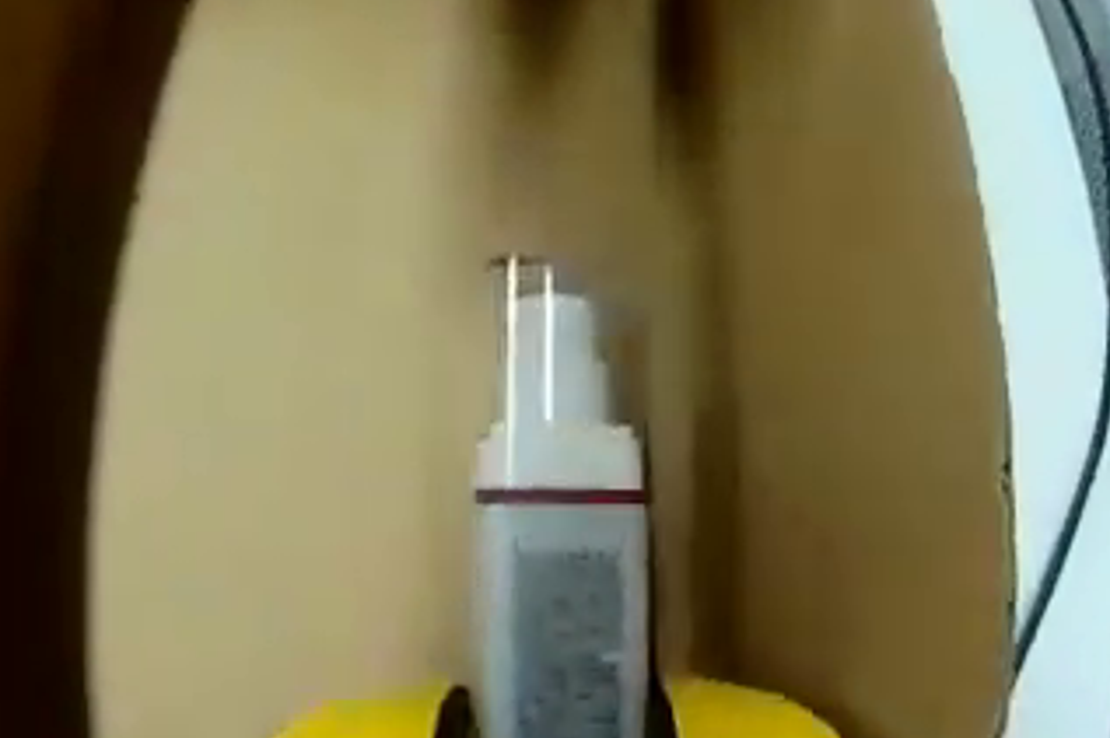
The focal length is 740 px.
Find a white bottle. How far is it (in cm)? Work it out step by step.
Location: (558, 466)
Endpoints: (479, 595), (647, 598)
Size in pixels = sqrt((647 - 479)**2 + (598 - 595)**2) = 168 px
Physical size ~ 2.5 cm
Depth = focal length * physical size / size in pixels = 740 * 2.5 / 168 = 11.0 cm
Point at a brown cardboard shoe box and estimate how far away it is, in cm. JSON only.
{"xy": [78, 295], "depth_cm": 13.2}
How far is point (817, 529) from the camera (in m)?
0.10
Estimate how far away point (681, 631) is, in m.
0.14
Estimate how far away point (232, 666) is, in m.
0.12
